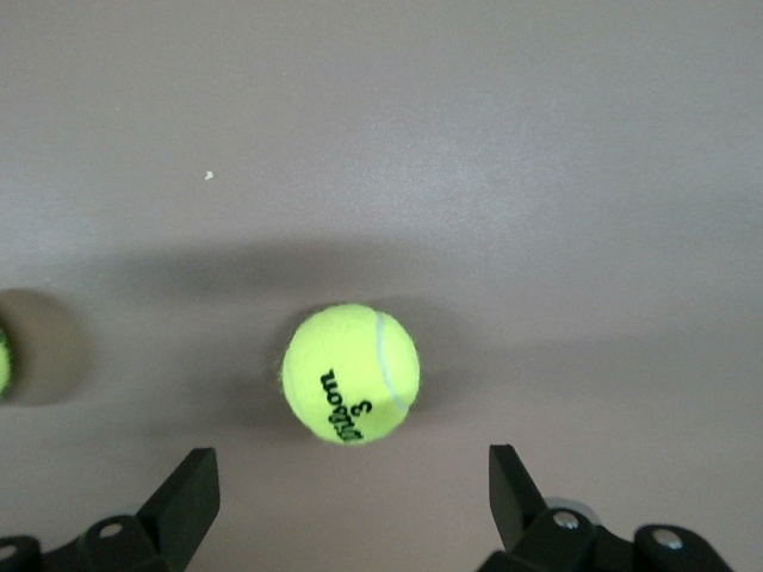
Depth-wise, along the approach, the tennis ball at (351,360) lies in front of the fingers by 0.05 metres.
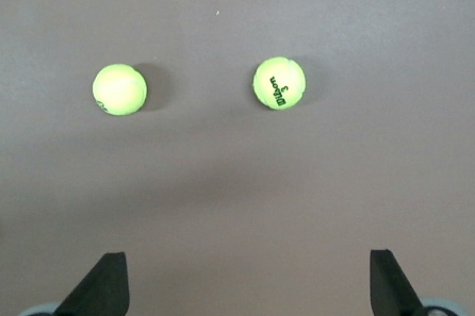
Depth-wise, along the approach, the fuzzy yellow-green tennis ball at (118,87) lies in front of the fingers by 0.36 metres.
